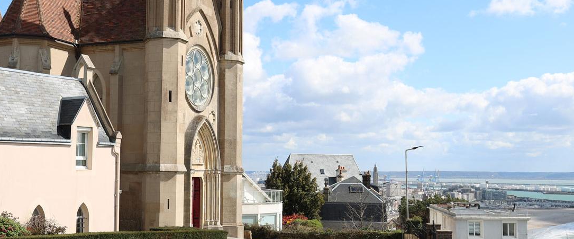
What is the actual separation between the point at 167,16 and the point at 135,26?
242 cm

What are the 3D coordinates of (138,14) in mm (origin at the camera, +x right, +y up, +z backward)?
(-8459, 5942, -35788)

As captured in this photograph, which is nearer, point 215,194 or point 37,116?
point 37,116

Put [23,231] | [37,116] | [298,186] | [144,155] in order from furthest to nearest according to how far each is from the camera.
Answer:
[298,186] → [144,155] → [37,116] → [23,231]

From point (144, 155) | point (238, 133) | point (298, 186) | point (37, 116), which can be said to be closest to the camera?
point (37, 116)

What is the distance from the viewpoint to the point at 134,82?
34477mm

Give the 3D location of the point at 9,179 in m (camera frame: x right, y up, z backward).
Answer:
(-10.41, -2.25, -23.11)

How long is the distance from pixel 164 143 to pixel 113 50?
6.40 metres

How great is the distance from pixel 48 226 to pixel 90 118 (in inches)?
205

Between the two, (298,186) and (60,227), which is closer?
(60,227)

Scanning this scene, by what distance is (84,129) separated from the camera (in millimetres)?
26697

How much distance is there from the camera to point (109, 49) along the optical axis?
35299 mm

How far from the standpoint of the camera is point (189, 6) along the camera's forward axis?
36761mm

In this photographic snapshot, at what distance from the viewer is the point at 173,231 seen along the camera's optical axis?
24.7 metres

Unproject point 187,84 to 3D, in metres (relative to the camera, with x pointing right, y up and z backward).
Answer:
(-5.80, 2.03, -36.67)

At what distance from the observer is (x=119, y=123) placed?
3410 cm

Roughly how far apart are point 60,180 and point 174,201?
905 centimetres

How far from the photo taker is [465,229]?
5657 centimetres

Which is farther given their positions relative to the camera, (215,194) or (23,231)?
(215,194)

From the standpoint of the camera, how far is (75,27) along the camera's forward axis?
36557 millimetres

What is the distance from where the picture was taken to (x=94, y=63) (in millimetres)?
35584

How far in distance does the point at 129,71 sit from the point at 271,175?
45.1 metres

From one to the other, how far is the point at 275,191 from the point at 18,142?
40081 mm
